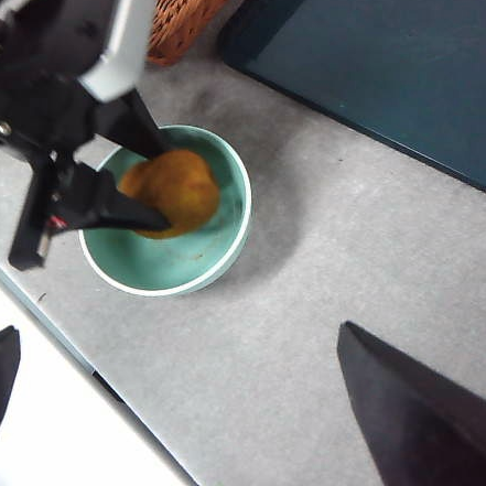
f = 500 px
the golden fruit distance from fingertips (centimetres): 18.4
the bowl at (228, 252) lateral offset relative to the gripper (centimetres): right 2.8
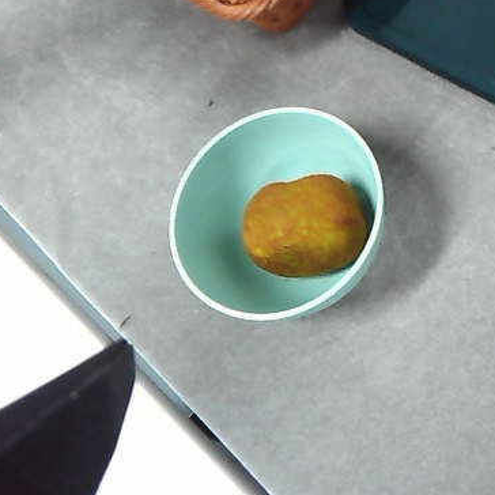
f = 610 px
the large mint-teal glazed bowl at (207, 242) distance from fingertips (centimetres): 24.0
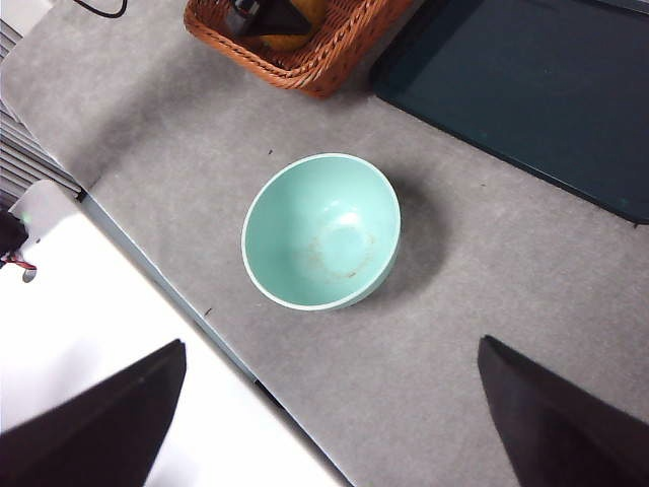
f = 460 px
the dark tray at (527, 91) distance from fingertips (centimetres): 32.3
